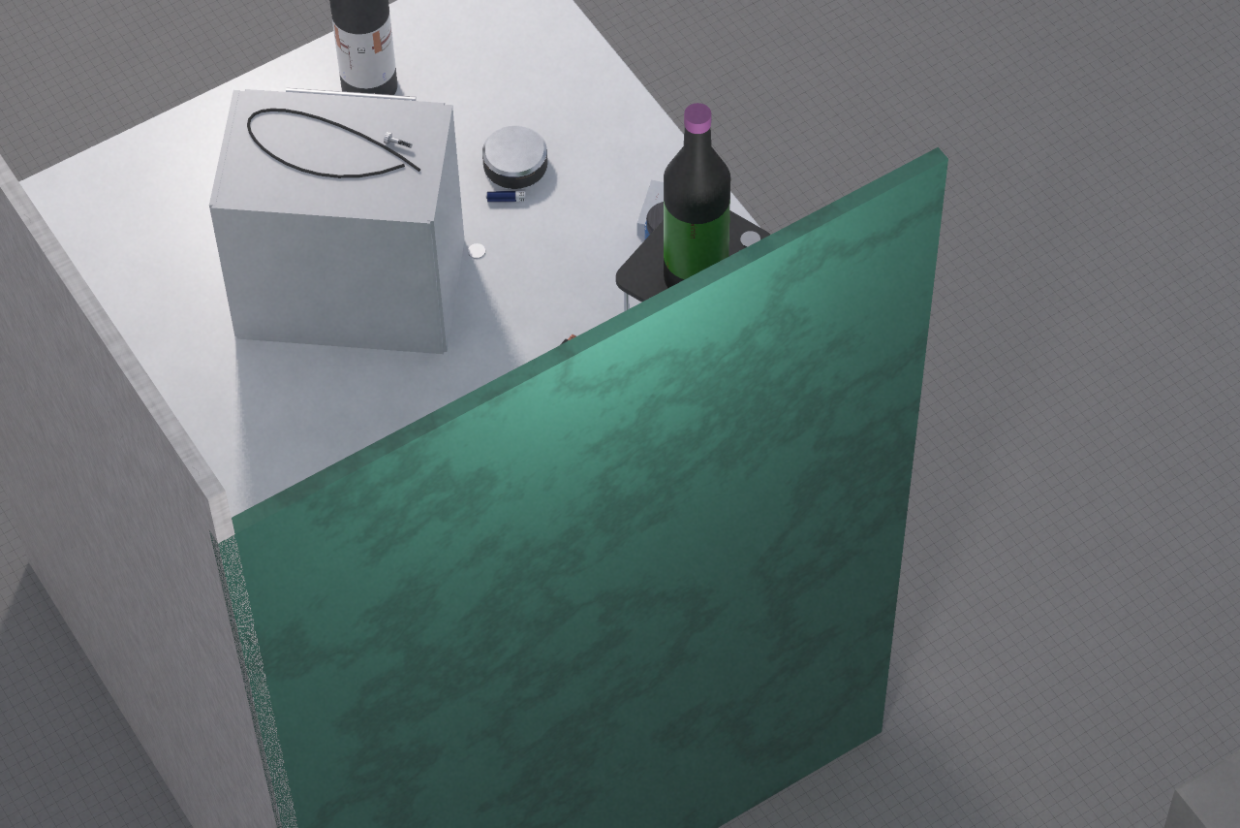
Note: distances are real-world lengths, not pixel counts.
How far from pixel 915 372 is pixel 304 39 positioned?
6.171 ft

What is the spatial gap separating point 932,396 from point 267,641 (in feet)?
5.85

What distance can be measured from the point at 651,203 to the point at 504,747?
72.6cm

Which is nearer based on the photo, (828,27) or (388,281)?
(388,281)

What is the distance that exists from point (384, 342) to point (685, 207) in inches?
23.63

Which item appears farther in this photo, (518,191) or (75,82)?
(75,82)

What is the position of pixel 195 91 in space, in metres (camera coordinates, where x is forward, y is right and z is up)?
(5.424, -0.717, 0.544)

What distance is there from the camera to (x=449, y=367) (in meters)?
4.06

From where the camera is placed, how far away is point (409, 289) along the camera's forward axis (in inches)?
155.93

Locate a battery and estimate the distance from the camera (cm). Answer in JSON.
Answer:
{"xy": [505, 196], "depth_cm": 419.3}

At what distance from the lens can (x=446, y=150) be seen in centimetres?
391.2

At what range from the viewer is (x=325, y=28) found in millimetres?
5497

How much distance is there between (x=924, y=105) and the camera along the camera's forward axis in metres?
5.39

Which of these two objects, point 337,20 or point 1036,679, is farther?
point 1036,679

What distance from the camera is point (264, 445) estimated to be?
3999 millimetres

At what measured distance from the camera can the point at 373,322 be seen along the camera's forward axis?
4.03 m

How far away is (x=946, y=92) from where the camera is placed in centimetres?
540.2

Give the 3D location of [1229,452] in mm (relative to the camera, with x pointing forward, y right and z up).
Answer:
(4997, 948, -60)
